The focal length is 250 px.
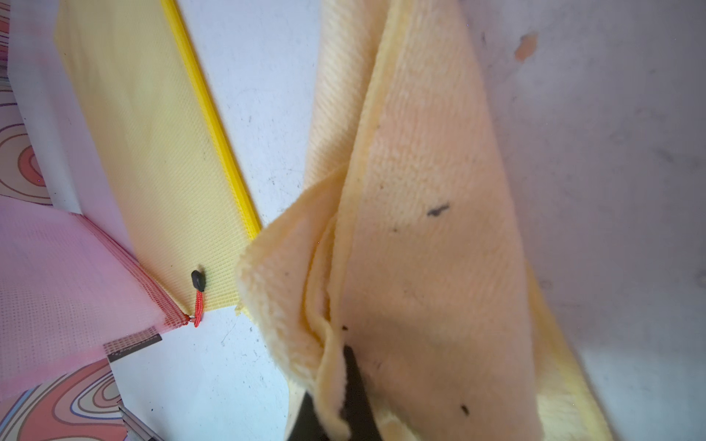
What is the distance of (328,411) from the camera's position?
6.1cm

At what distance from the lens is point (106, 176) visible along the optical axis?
1.007 feet

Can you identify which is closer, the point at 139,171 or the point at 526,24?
the point at 526,24

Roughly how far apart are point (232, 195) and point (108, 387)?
0.713 metres

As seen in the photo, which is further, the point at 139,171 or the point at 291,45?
the point at 139,171

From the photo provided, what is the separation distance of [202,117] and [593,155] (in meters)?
0.211

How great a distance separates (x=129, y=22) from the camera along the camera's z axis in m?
0.206

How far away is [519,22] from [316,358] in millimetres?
117

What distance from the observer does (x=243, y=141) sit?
0.524 feet

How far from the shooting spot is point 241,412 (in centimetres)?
23.7

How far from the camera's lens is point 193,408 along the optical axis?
305 millimetres

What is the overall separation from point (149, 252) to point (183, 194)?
120 mm

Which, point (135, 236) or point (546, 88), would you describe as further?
point (135, 236)

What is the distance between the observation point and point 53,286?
25.4cm

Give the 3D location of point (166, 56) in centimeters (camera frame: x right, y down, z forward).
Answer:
(-13.5, -11.6, 18.6)

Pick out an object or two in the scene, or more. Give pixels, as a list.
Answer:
- cloth [439, 229]

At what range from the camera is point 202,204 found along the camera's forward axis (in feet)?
0.654

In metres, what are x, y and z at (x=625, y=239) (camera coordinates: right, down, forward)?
(0.087, 0.006, 0.077)
